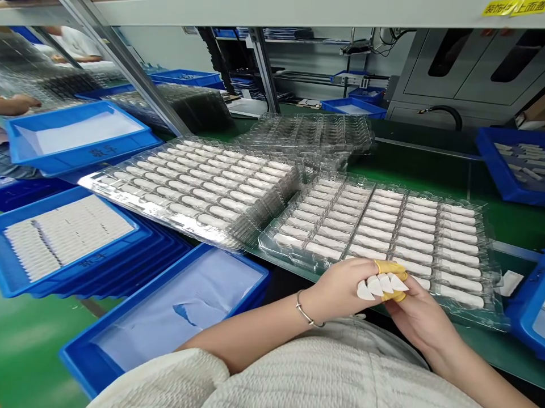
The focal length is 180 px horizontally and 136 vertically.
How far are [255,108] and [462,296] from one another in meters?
1.783

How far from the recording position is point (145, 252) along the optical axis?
0.997 m

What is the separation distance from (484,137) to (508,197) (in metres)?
0.420

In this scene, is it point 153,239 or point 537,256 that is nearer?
point 537,256

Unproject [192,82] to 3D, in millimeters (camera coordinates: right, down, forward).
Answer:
(-617, -1332, 1698)

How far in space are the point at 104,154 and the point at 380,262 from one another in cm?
103.2

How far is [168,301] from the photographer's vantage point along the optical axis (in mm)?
852

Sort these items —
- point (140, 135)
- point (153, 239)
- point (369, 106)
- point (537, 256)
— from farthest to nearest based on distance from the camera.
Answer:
1. point (369, 106)
2. point (153, 239)
3. point (140, 135)
4. point (537, 256)

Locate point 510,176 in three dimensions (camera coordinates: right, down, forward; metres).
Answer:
(0.757, -0.119, 0.387)

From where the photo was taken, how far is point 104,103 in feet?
3.688

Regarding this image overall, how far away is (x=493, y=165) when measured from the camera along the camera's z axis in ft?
1.480

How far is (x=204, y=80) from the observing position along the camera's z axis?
1698 millimetres

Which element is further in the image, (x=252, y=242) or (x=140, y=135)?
(x=140, y=135)

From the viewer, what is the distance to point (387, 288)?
181 millimetres

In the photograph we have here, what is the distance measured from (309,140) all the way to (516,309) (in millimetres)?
806

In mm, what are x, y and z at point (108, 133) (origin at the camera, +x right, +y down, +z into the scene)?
(-718, -431, 1052)

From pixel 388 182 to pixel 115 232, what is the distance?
3.881ft

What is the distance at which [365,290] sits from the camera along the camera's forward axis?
189mm

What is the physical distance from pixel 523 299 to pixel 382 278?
362 millimetres

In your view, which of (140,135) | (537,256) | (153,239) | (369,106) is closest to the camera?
(537,256)

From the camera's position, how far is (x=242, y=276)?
2.666 feet

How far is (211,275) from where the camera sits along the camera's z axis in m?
0.875
